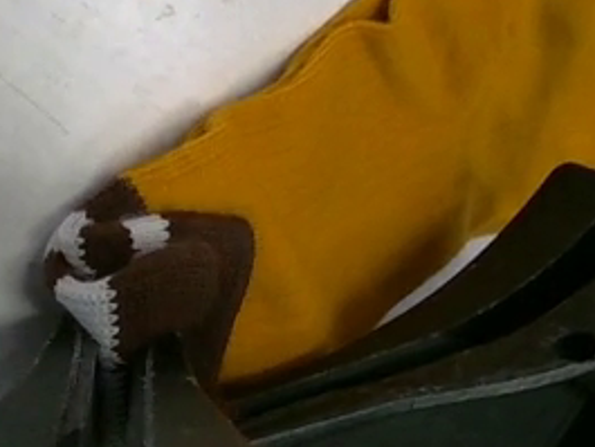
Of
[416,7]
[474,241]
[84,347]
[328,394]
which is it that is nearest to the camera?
[84,347]

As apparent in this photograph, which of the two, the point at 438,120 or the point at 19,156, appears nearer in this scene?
the point at 19,156

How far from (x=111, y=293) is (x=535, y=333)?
89 millimetres

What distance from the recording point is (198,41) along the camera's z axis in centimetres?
15.5

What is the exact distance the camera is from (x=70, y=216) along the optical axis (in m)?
0.137

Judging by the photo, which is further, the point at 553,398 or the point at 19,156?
the point at 553,398

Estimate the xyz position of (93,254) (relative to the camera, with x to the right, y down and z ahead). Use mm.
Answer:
(-31, 5, 131)

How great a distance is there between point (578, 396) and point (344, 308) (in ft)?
0.167

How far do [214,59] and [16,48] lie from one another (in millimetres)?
44

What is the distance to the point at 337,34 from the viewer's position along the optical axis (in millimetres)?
180

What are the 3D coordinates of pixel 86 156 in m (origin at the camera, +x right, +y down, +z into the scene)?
(-0.034, -0.011, 0.141)

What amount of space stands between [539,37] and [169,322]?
15.3 cm

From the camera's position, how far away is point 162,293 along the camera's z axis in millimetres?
132

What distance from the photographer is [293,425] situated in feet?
0.516

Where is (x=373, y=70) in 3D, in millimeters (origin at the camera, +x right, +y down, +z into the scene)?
(16, -33, 192)

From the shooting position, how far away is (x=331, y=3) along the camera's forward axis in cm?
18.4

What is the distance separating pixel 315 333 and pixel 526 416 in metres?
0.045

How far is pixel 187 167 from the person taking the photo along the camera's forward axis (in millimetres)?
152

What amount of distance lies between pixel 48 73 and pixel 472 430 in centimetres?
10.3

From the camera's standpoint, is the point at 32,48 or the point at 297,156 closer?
the point at 32,48

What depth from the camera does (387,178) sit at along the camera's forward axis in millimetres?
205

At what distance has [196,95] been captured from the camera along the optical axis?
0.519ft

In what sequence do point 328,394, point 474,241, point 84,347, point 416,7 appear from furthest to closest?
point 474,241, point 416,7, point 328,394, point 84,347
